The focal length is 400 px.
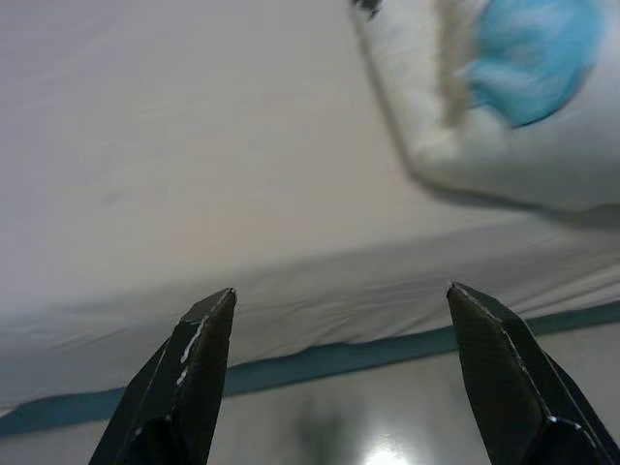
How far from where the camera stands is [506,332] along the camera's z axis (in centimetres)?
8.4

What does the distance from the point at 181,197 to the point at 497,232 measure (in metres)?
0.29

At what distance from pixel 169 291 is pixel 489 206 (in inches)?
10.85

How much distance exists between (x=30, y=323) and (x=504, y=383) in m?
0.39

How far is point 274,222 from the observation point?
1.174ft

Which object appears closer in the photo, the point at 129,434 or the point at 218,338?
the point at 129,434

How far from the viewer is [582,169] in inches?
10.04

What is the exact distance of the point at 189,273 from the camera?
342 millimetres

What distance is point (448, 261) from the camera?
0.33 metres

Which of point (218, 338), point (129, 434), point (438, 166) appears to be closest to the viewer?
point (129, 434)

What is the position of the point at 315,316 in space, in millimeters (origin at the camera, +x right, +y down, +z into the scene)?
(2, 76, 365)

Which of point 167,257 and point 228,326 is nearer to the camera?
point 228,326

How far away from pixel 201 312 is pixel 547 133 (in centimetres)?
23.9

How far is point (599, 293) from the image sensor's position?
0.40 m

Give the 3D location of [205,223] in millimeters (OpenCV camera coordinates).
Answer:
(-99, -9, 369)

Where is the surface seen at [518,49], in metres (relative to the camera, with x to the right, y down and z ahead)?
(0.129, -0.115, 0.246)

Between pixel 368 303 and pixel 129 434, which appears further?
pixel 368 303

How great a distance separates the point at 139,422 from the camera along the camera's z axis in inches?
2.61

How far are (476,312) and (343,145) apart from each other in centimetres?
31.7

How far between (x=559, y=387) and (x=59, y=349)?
0.40 m

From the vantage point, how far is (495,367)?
85 mm

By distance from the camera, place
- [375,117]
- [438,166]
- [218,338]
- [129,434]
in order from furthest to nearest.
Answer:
[375,117] → [438,166] → [218,338] → [129,434]

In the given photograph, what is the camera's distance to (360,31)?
489mm
